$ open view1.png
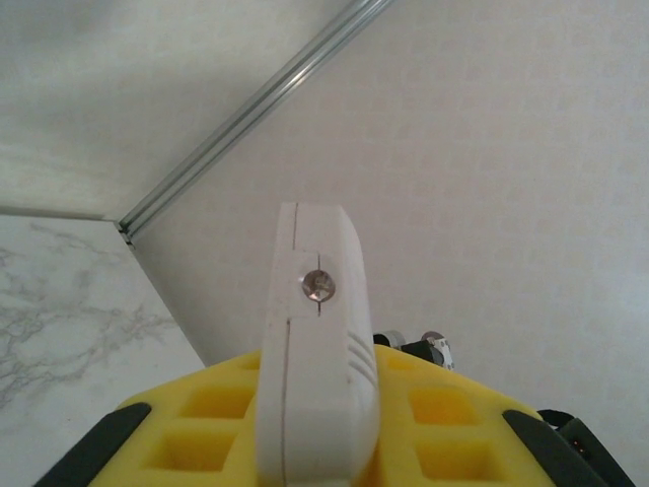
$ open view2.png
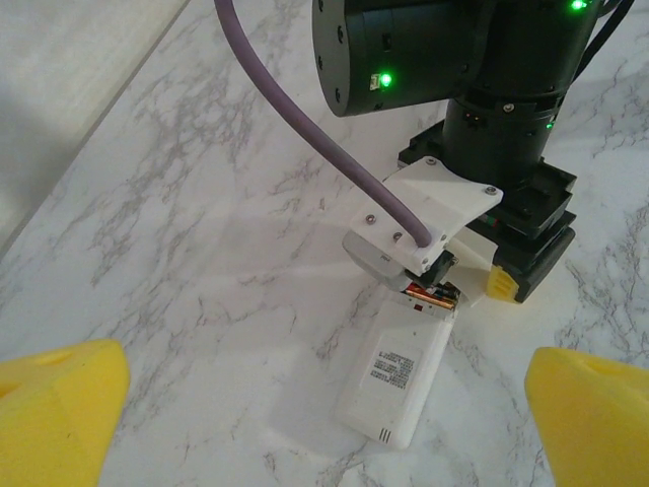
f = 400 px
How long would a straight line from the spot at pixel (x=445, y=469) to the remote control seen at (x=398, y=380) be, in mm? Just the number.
61
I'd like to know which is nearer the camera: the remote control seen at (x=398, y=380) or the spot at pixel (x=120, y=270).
remote control seen at (x=398, y=380)
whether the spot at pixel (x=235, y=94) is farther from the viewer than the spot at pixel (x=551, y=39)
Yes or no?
Yes.
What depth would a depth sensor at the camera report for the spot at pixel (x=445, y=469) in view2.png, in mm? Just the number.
255
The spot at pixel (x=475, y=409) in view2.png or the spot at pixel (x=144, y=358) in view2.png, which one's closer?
spot at pixel (x=475, y=409) in view2.png
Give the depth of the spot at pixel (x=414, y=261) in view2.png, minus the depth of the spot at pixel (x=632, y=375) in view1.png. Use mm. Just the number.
-413
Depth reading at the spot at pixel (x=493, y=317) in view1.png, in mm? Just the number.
655
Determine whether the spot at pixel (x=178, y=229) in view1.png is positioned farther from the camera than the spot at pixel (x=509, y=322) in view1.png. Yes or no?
Yes.
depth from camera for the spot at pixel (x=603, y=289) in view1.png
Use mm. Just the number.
617
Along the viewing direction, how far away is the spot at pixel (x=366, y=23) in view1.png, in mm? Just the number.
714
